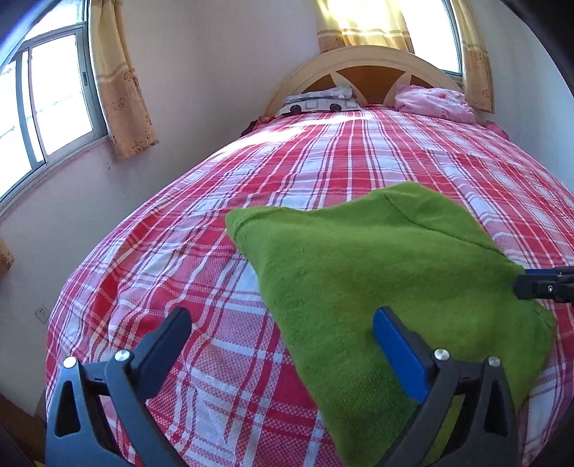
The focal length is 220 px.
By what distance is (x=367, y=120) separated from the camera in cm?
80.7

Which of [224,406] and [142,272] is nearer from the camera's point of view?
[224,406]

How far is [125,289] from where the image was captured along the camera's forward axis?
0.785 feet

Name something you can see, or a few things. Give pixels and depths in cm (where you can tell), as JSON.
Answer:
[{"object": "window", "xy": [54, 108]}, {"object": "bed", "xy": [341, 162], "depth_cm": 43.2}, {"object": "arched wooden headboard", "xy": [362, 68], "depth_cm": 119.1}, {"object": "grey patterned pillow", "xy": [319, 101], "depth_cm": 124.9}, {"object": "green knit sweater", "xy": [395, 280], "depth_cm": 12.2}, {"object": "pink pillow", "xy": [434, 102], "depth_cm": 89.6}]

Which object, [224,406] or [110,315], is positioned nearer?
[224,406]

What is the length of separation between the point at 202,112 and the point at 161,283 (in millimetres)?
1870

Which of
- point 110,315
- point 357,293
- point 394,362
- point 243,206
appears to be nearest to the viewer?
point 394,362

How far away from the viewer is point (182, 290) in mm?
224

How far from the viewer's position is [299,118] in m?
1.16

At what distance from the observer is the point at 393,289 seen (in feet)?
0.39

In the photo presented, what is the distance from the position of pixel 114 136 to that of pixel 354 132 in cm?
123.5

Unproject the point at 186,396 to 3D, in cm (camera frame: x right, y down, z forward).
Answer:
(-7.5, 12.0, 13.3)

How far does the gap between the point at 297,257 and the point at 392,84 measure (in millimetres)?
1840

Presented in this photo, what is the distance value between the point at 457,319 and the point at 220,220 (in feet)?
1.04

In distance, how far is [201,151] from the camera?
1634 millimetres

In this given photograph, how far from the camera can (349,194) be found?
0.32 metres

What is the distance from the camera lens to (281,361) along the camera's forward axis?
0.15 m

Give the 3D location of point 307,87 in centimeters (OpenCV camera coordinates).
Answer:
(22.0, -128.3, 143.7)
